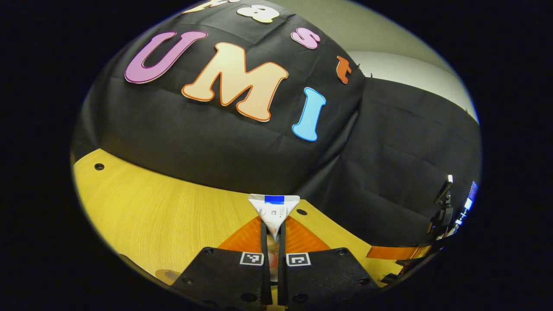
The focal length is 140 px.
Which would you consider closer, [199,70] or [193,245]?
[193,245]

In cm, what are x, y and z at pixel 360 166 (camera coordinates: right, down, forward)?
(51.7, 4.9, 74.2)

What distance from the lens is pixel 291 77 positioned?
516 millimetres

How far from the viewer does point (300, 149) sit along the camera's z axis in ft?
2.130

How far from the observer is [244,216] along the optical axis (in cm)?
40.8

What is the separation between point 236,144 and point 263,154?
0.421 feet

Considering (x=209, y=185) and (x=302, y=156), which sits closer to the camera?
(x=209, y=185)

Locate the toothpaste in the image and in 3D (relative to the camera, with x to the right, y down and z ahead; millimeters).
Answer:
(274, 210), at (-3, 54, 123)

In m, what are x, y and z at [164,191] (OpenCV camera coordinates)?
(-0.349, 0.111, 0.315)

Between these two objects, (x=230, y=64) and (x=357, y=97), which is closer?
(x=230, y=64)

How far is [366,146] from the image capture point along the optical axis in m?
0.735

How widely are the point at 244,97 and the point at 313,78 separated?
0.376m

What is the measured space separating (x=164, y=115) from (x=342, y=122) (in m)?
0.896

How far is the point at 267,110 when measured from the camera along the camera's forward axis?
52.7 centimetres

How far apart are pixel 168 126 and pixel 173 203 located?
290mm

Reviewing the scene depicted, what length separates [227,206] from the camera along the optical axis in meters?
0.426

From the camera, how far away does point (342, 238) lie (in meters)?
0.413

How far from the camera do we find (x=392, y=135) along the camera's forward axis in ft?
1.993
